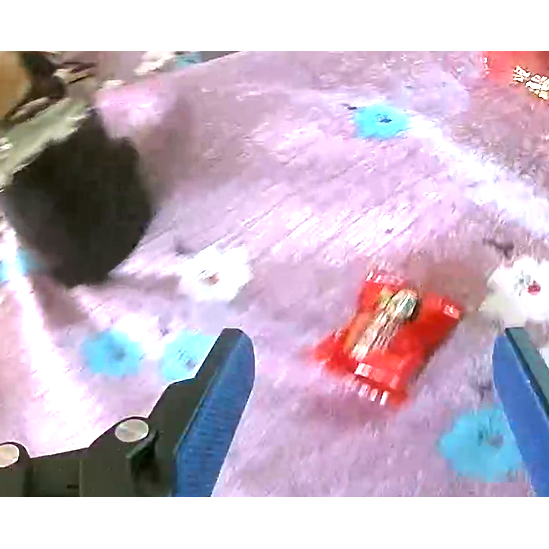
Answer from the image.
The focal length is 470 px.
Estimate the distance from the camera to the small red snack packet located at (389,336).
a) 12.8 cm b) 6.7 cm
a) 12.8 cm
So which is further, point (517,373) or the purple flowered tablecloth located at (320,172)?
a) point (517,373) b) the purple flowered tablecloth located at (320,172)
b) the purple flowered tablecloth located at (320,172)
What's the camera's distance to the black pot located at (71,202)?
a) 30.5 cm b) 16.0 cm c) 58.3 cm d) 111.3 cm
b) 16.0 cm
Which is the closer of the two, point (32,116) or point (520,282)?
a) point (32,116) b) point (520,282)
b) point (520,282)
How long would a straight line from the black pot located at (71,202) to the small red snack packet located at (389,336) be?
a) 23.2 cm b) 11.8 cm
b) 11.8 cm
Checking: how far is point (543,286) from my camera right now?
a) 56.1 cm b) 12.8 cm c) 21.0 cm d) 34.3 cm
b) 12.8 cm
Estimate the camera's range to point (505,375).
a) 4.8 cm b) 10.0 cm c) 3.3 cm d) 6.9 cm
b) 10.0 cm
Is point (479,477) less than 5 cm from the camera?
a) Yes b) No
b) No
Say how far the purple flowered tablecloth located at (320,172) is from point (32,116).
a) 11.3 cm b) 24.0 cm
a) 11.3 cm
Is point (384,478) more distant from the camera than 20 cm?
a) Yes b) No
b) No
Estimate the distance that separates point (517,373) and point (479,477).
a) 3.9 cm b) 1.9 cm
a) 3.9 cm
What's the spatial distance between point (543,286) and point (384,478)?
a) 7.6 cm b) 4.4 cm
a) 7.6 cm
